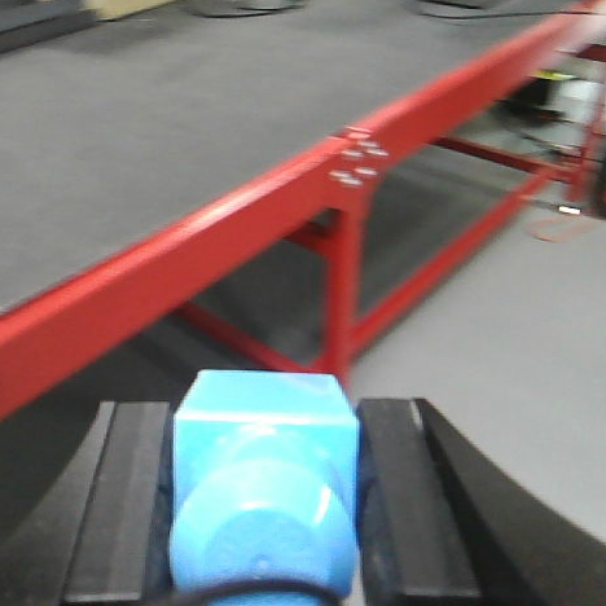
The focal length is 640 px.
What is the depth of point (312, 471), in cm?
10.1
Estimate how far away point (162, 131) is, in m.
1.072
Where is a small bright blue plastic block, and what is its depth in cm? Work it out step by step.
Location: (266, 440)
Endpoints: (173, 479), (355, 486)
Size in the image = √((355 − 173)² + (486 − 479)²) = 182 px
Physical size ≈ 3.0 cm
Distance from the camera = focal length × physical size ÷ size in the image = 640 × 3.0 ÷ 182 = 10.5 cm
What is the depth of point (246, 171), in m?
0.942
